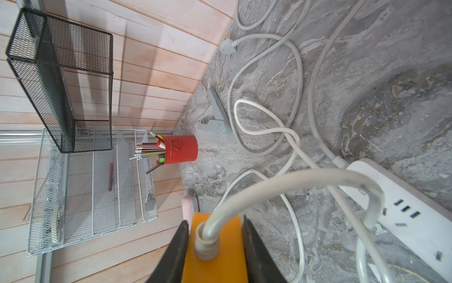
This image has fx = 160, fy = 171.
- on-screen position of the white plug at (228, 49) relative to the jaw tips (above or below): Above.
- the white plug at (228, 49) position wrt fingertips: Right 2.4 centimetres / up 9.9 centimetres / forward 36.5 centimetres.
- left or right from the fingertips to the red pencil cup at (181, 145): Left.
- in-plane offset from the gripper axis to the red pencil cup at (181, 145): Left 12.3 centimetres / down 16.4 centimetres.
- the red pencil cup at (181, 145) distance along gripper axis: 39.9 centimetres.
